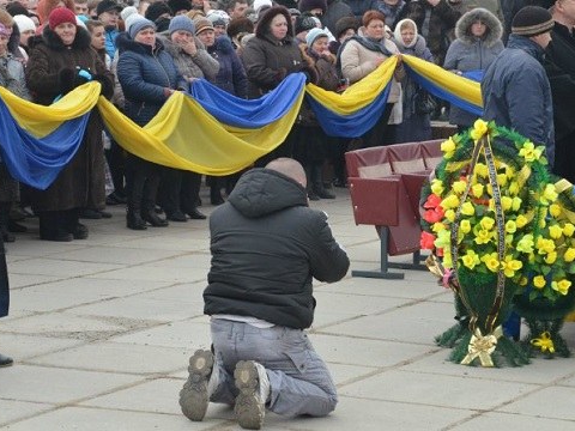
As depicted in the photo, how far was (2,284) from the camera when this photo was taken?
13.4m

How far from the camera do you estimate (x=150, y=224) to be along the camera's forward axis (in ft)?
76.1

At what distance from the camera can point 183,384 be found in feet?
39.9

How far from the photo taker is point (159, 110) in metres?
23.0

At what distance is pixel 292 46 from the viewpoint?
2581 centimetres

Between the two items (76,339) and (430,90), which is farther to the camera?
(430,90)

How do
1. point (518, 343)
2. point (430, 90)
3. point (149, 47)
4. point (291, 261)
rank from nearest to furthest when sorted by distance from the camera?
1. point (291, 261)
2. point (518, 343)
3. point (149, 47)
4. point (430, 90)

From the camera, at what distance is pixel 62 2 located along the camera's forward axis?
24399 mm

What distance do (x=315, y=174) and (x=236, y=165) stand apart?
2687 mm

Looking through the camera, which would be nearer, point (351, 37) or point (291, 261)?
point (291, 261)

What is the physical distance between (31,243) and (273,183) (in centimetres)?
977

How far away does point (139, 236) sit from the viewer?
22113mm

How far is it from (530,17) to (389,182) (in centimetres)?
344

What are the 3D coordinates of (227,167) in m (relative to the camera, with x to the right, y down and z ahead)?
(-0.58, -0.47, 24.02)

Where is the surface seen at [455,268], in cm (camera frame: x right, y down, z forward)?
(93, 29, 1375)

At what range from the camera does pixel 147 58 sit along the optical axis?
74.3ft

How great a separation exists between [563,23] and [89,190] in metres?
6.06

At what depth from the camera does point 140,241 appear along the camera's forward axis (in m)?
21.7

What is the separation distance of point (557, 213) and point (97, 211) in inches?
414

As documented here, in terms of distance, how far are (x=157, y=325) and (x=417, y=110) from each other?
1194 centimetres

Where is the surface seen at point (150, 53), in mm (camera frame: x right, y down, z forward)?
(-1256, -1487, 22765)

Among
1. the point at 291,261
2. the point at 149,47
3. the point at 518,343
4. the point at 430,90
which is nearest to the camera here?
the point at 291,261

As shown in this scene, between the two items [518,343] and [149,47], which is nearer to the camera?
[518,343]
